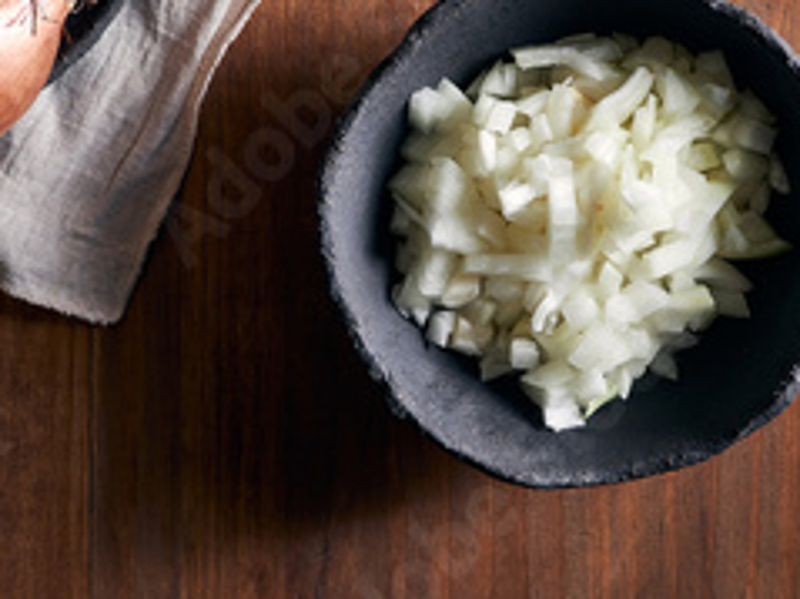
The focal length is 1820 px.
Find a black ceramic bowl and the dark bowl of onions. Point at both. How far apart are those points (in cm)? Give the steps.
Black ceramic bowl: at (721, 356), depth ≈ 57.7 cm
Dark bowl of onions: at (587, 222), depth ≈ 55.2 cm
Difference in the image plane ≈ 6.3 cm
Depth difference = 57.7 − 55.2 = 2.5 cm
Total distance = √(difference in the image plane² + depth difference²) = √(6.3² + 2.5²) = 6.8 cm
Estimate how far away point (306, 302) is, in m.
0.607
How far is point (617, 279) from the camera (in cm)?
55.5
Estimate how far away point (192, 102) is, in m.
0.588
